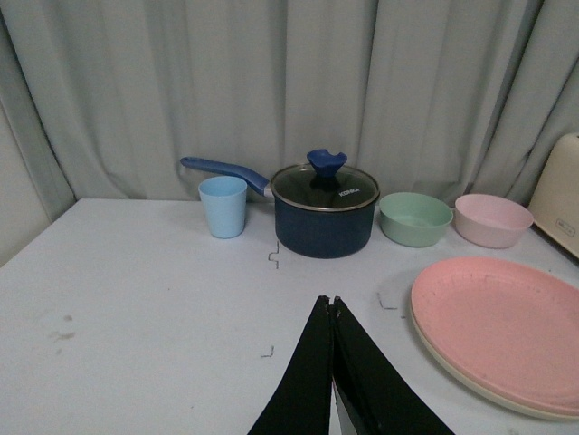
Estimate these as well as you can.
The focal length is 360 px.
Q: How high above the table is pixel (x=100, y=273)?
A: Its height is 0.0 centimetres.
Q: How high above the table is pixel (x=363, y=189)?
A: It's 9.4 centimetres up.
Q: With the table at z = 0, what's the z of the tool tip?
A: I'd estimate 26.3 centimetres.
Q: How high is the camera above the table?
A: The camera is at 33.4 centimetres.
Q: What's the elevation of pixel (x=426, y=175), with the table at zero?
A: It's 6.9 centimetres up.
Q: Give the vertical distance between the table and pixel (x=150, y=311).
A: It's 0.0 centimetres up.
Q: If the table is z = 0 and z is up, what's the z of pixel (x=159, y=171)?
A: It's 7.2 centimetres up.
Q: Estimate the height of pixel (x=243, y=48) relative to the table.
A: It's 27.4 centimetres up.
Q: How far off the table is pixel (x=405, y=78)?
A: Its height is 23.8 centimetres.
